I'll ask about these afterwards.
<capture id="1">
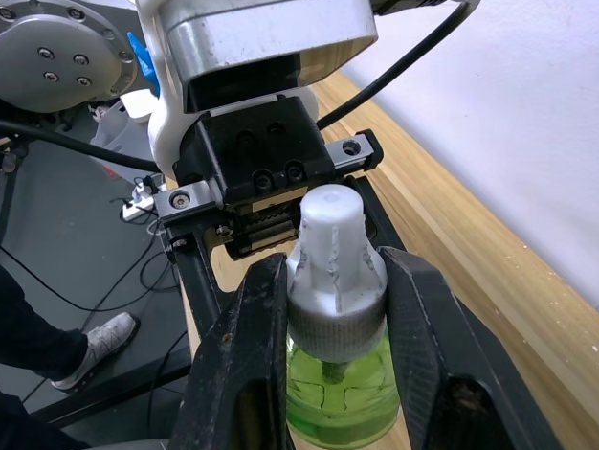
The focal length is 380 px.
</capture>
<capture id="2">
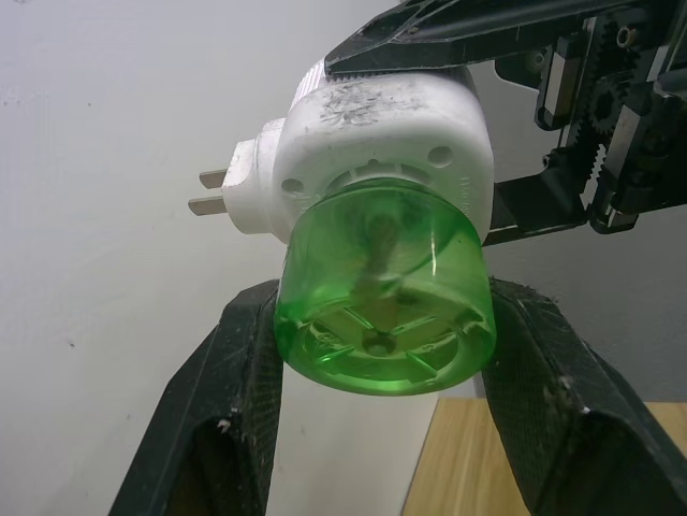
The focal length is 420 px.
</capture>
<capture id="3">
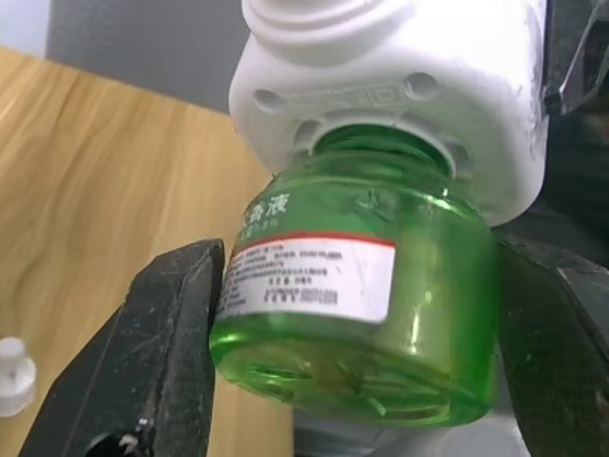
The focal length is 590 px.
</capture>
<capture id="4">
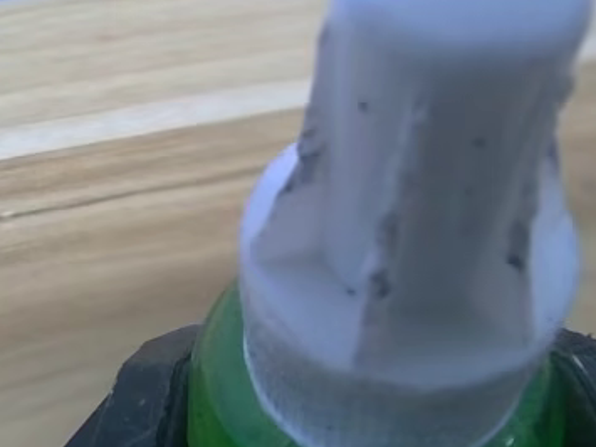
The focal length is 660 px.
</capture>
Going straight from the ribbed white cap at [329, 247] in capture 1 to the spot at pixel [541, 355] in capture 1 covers 0.264 m.
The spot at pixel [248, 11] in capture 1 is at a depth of 0.071 m.
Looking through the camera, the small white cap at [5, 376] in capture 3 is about 0.285 m away.
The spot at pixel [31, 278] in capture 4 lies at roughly 0.130 m from the camera.
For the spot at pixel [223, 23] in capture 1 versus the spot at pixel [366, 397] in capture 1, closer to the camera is the spot at pixel [223, 23] in capture 1.
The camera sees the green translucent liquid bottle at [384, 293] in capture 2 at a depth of 0.069 m.
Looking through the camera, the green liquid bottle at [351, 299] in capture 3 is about 0.075 m away.
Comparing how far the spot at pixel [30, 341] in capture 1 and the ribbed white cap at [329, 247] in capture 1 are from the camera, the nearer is the ribbed white cap at [329, 247] in capture 1.
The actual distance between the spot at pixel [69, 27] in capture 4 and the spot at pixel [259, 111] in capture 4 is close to 0.070 m.
